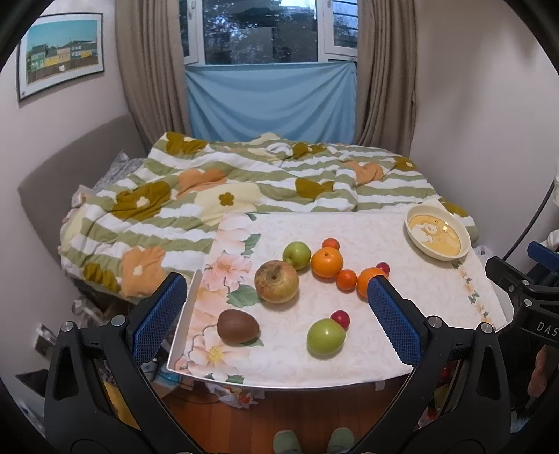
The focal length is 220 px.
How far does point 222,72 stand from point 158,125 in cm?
62.4

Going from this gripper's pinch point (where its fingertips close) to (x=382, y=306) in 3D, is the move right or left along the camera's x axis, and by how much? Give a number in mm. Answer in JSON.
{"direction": "right", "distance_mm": 51}

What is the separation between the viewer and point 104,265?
64.1 centimetres

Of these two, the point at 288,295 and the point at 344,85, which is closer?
the point at 288,295

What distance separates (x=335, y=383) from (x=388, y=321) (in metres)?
0.241

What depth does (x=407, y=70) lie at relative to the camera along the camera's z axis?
108.0cm

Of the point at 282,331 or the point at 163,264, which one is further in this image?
the point at 163,264

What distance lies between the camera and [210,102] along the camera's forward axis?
1455 millimetres

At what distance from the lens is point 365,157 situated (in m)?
1.233

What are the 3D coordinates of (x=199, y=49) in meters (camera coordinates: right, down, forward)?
(-0.593, -1.240, 1.196)

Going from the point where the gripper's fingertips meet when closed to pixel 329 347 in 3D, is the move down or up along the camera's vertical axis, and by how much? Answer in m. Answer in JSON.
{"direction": "down", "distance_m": 0.148}

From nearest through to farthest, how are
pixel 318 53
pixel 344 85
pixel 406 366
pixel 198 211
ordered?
1. pixel 406 366
2. pixel 198 211
3. pixel 318 53
4. pixel 344 85

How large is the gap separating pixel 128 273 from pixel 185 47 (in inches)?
62.49

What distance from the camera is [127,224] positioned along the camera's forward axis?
76.6 centimetres

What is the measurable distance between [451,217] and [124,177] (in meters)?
1.445

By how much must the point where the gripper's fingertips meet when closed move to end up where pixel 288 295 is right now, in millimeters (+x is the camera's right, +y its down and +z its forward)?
(16, 92, 187)

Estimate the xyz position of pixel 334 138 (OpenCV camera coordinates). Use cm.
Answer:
(45.7, -61.7, 164.3)

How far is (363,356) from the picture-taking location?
0.255 metres

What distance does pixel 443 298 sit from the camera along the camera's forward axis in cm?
31.0

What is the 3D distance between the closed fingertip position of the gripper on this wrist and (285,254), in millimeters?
264

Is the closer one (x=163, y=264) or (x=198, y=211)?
(x=163, y=264)

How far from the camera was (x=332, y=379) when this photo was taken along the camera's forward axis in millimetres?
232

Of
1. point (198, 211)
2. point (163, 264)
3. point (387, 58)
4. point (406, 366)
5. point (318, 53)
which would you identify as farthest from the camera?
point (318, 53)

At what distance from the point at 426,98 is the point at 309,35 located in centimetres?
93.6

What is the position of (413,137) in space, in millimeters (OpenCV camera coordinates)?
(1002, -564, 1299)

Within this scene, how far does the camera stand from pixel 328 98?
145.1 centimetres

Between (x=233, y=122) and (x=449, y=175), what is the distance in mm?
1566
